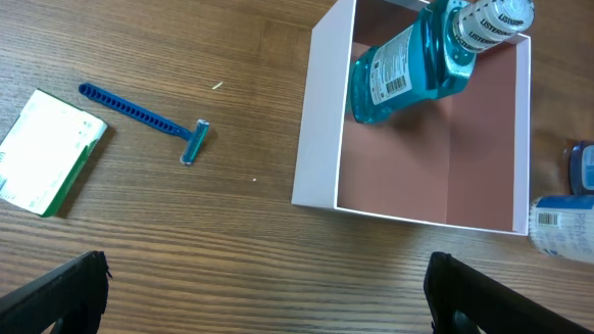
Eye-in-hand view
[request] Which half of the picture would contain the box @ (x=30, y=172), right or left, after a flip that keeps the top and bottom edges where they are?
[reply] Right.
[request] To shove the box @ (x=30, y=172) toward the middle of the image, which side of it do you press on, right or left?
[reply] Left.
[request] If the wrist turned the camera toward the teal bottle @ (x=408, y=72), would it be turning left or right?
[reply] Right.
